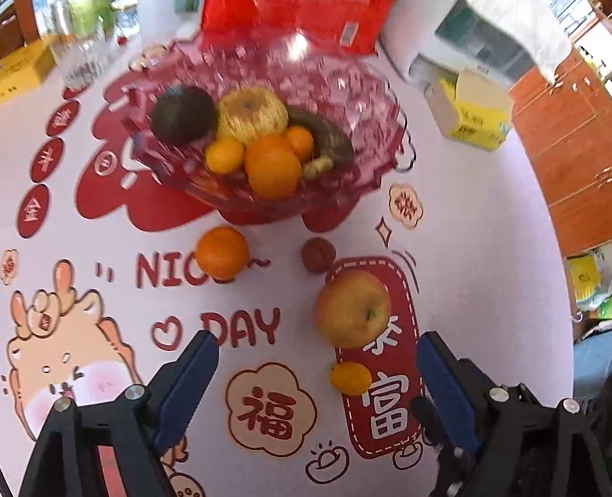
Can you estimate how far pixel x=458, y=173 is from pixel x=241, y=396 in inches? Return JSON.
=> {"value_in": 15.7}
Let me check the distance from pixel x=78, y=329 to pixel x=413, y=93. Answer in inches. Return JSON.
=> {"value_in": 21.8}
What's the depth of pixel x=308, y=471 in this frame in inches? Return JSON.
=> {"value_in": 8.1}
